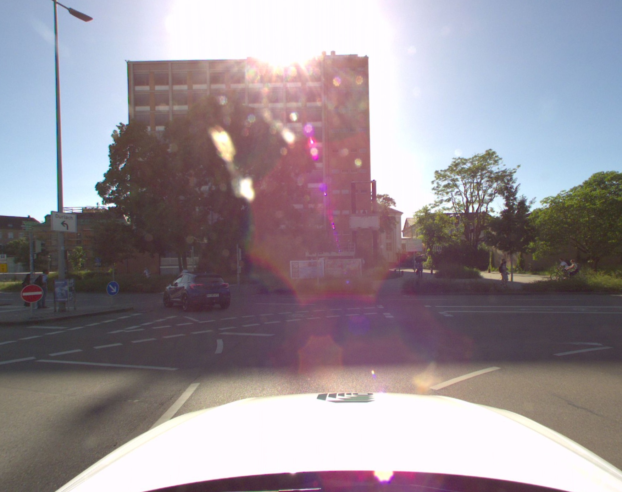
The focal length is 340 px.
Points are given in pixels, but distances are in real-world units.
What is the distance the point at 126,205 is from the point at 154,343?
29.8 metres

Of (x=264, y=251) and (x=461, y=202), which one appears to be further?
(x=461, y=202)

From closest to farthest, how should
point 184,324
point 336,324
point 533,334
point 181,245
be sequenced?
1. point 533,334
2. point 336,324
3. point 184,324
4. point 181,245

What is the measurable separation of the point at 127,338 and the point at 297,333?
4.02m

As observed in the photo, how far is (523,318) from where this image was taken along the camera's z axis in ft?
31.4

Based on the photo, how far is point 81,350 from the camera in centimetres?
734

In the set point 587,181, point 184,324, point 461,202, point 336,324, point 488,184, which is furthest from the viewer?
point 461,202

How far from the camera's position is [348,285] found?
22.0 m

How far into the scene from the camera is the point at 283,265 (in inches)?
1606

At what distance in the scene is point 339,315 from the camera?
38.2 ft

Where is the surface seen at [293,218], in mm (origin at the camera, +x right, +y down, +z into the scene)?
(-1856, -3163, 40891)

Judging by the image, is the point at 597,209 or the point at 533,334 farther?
the point at 597,209

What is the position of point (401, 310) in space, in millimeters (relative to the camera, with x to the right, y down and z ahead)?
(3382, 2368, 12399)

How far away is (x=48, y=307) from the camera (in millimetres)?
17715

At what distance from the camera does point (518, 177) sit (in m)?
19.7

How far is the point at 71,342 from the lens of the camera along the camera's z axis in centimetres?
835

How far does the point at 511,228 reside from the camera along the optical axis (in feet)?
62.9

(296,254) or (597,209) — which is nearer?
(597,209)

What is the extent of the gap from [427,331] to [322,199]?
2153 inches

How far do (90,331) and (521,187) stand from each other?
21.2 m

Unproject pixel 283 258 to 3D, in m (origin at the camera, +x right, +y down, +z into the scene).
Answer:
(-3.12, 1.59, 41.50)

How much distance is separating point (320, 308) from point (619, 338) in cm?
950

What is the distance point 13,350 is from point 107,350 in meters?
2.11
